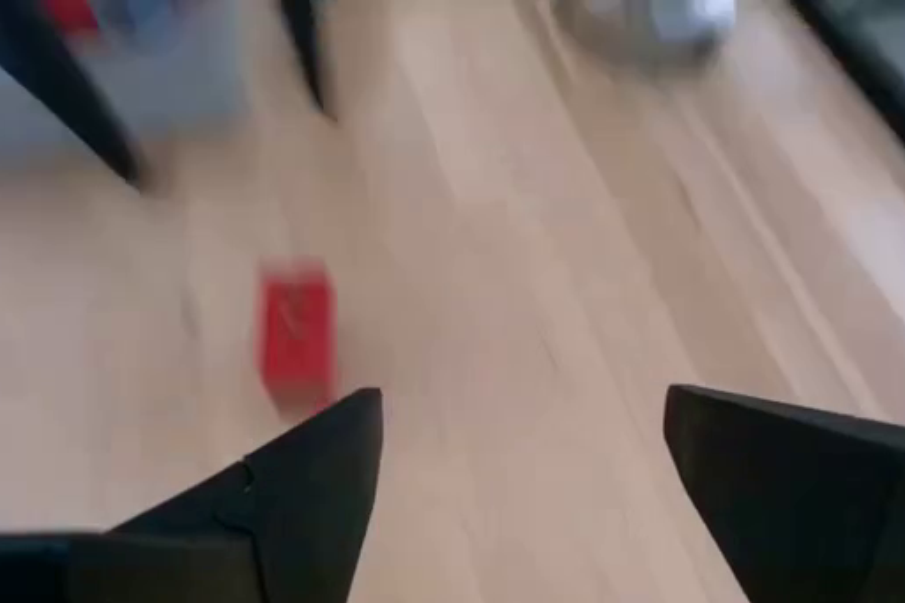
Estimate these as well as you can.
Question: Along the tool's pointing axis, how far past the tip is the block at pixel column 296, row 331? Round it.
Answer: 10 cm or so.

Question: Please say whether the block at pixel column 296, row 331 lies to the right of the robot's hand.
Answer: No.

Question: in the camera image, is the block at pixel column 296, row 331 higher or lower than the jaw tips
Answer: In the camera image, the block at pixel column 296, row 331 appears higher than the jaw tips.

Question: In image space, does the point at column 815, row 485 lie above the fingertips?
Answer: No.

